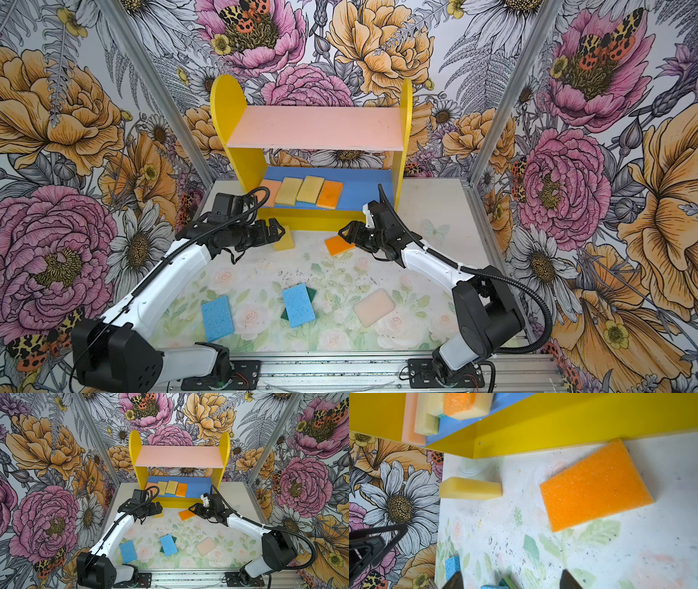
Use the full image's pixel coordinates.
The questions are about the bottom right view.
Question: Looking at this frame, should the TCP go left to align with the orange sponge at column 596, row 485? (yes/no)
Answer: No.

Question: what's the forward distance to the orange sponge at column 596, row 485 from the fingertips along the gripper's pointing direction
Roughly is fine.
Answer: 0.10m in the pointing direction.

